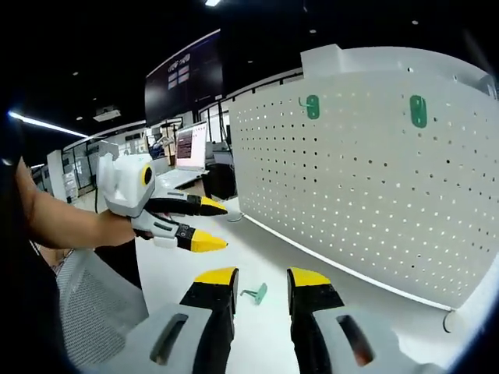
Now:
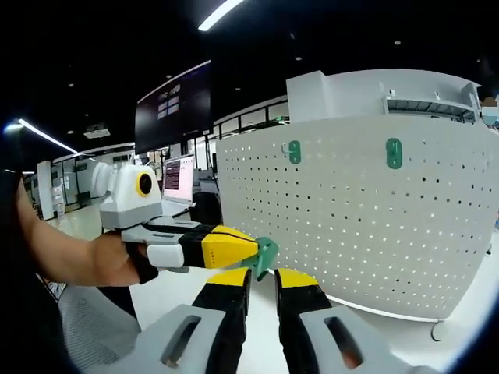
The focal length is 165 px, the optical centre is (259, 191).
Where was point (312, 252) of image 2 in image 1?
[330, 217]
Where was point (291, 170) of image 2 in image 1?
[309, 126]
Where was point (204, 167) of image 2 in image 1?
[218, 140]
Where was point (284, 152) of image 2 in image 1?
[302, 107]
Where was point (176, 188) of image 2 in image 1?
[188, 156]
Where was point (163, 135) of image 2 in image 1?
[174, 106]
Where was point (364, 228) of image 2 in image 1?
[387, 191]
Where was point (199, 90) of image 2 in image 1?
[210, 57]
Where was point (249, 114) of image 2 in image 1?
[263, 86]
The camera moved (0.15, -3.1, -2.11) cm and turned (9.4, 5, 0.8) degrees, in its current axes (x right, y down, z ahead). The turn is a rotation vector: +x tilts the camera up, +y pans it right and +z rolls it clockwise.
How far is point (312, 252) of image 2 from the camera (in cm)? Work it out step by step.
In image 1: (330, 217)
Lens distortion: too large to triangulate
Estimated depth ≈ 31.5 cm
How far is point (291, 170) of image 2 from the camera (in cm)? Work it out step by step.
In image 1: (309, 126)
Lens distortion: too large to triangulate
Estimated depth ≈ 31.7 cm
